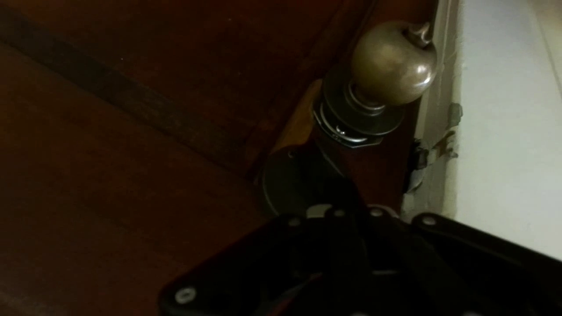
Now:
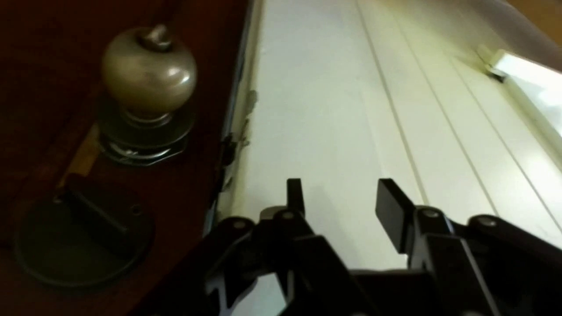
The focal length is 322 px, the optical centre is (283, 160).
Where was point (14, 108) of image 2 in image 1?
[246, 65]
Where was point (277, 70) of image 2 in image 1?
[478, 89]
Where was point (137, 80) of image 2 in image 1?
[388, 69]
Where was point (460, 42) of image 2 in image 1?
out of view
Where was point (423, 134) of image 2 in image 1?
out of view
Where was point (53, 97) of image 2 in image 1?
[272, 63]
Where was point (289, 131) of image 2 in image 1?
[492, 153]
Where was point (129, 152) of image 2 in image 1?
[338, 130]
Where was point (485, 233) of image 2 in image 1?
on the gripper
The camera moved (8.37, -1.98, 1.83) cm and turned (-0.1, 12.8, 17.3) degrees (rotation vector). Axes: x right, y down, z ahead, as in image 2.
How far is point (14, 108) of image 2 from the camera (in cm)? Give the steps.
Match in image 1: (246, 65)
Lens distortion: small
Corrected for the turn = (246, 65) rotated by (0.1, -12.8, -17.3) degrees = (142, 86)
Shift in x = 142 - 14 = 128 px
Pixels from centre = 142 - 283 = -141 px
Depth = (focal length · move right - pixels from centre · move ahead) / shift = (322 · 8.37 - (-141) · 1.83) / 128 = (2695.14 - (-258.03)) / 128 = 2953.17 / 128 = 23.1 cm
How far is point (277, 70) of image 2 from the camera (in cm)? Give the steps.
Match in image 1: (478, 89)
Lens distortion: small
Corrected for the turn = (478, 89) rotated by (0.1, -12.8, -17.3) degrees = (365, 55)
Shift in x = 365 - 277 = 88 px
Pixels from centre = 365 - 283 = 82 px
Depth = (focal length · move right - pixels from centre · move ahead) / shift = (322 · 8.37 - 82 · 1.83) / 88 = (2695.14 - 150.06) / 88 = 2545.08 / 88 = 28.9 cm
